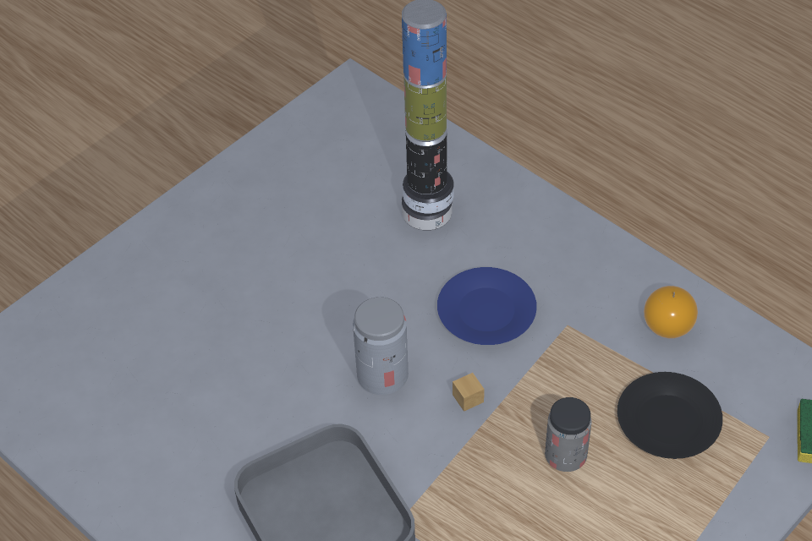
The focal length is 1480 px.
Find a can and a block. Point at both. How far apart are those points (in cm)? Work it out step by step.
Can: pixel (425, 110), depth ≈ 229.0 cm
Block: pixel (468, 391), depth ≈ 222.7 cm
Difference across the image ≈ 43.5 cm
Depth difference = 229.0 - 222.7 = 6.3 cm
Straight-line distance = sqrt(difference across the image^2 + depth difference^2) = sqrt(43.5^2 + 6.3^2) = 44.0 cm
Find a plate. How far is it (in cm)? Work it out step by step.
Pixel: (670, 415)
Opposite edges: (617, 415), (721, 415)
Size in the image = 721 - 617 = 104 px
Real size ≈ 15.5 cm
Distance from the camera = focal length * real size / size in the image = 1480 * 15.5 / 104 = 220.6 cm
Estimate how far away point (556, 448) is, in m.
2.130
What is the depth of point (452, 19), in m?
3.816
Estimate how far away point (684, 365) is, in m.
2.292
